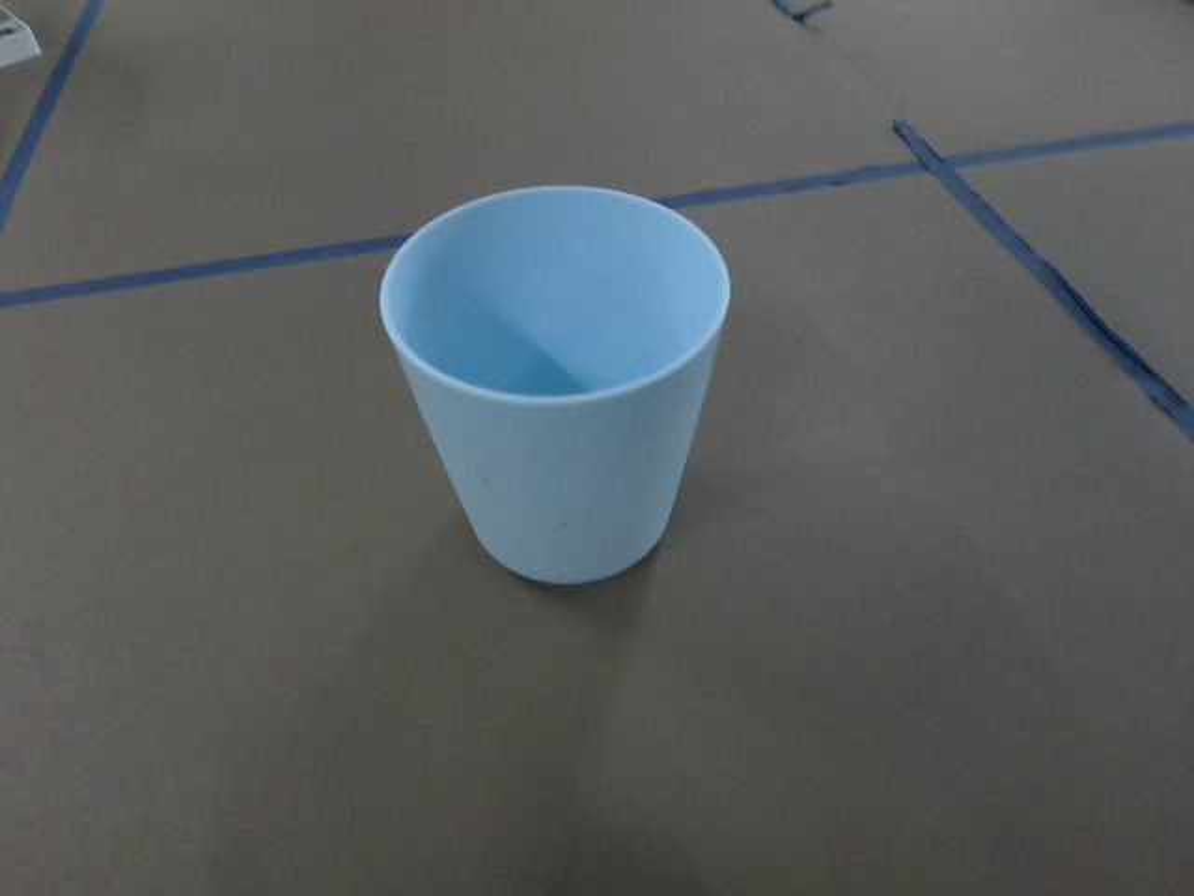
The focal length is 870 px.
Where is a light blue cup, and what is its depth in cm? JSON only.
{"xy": [553, 316], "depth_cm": 24.0}
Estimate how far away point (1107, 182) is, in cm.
37.4
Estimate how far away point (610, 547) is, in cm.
23.1
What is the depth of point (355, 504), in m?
0.262
